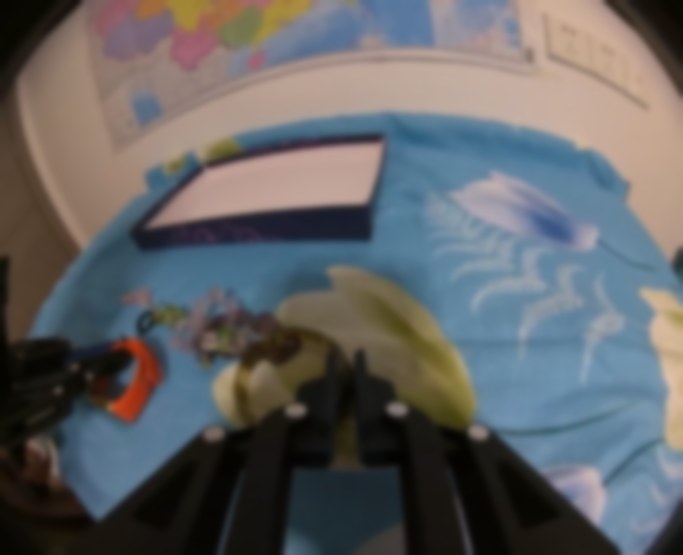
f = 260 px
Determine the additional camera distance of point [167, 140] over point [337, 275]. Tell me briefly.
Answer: The extra depth of point [167, 140] over point [337, 275] is 0.237 m.
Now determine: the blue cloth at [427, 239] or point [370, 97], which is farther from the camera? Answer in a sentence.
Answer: From the camera's viewpoint, the farther of the blue cloth at [427, 239] and point [370, 97] is point [370, 97].
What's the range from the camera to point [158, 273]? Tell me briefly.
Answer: Point [158, 273] is at a depth of 0.220 m.
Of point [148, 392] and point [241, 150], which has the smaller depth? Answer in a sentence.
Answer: Of point [148, 392] and point [241, 150], the lower depth value goes to point [148, 392].
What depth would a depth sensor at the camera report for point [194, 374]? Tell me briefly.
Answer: The range from the camera to point [194, 374] is 0.140 m.
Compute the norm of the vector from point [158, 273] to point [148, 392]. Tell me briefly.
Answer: distance from point [158, 273] to point [148, 392] is roughly 0.142 m
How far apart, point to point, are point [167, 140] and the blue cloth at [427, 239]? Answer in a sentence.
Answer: distance from point [167, 140] to the blue cloth at [427, 239] is roughly 0.597 m
